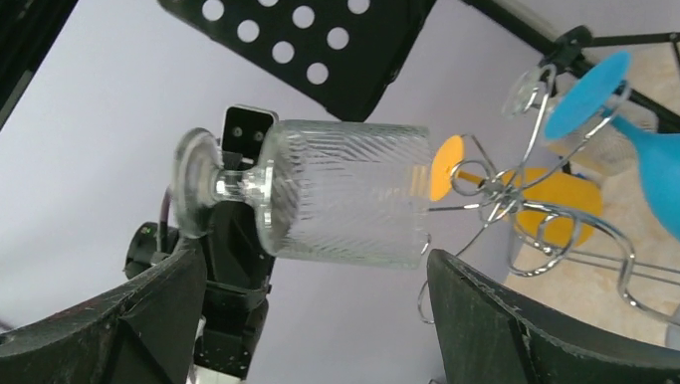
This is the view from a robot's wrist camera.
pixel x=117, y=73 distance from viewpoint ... 73.9 centimeters
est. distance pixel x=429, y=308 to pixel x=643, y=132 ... 62.5 centimeters
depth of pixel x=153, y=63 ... 75.0 centimeters
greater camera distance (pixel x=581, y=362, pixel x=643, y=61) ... Pixel x=643, y=61
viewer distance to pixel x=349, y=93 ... 46.3 centimeters
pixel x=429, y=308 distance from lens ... 86.9 centimeters
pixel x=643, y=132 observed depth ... 31.0 centimeters
